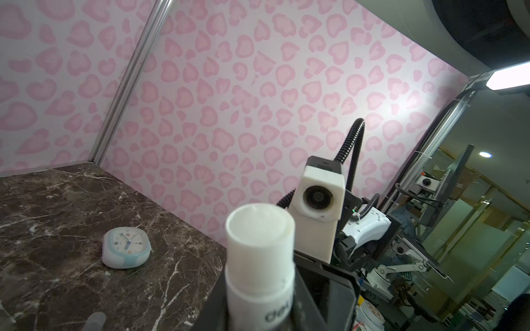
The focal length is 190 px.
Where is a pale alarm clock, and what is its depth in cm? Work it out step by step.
Location: (126, 251)
Edges: (126, 226), (126, 268)
Size in the image = 268 − 226 = 42 px
Physical size ≈ 9.7 cm
Depth = focal length × physical size / size in the image = 190 × 9.7 / 42 = 43.9 cm
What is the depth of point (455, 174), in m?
0.507
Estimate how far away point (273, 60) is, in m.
0.661
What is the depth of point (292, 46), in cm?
65.3
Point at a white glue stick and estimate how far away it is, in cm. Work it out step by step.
Location: (260, 224)
Edges: (225, 267), (294, 267)
Size in the image = 294 − 225 = 69 px
Physical size ≈ 2.3 cm
Depth = focal length × physical size / size in the image = 190 × 2.3 / 69 = 6.3 cm
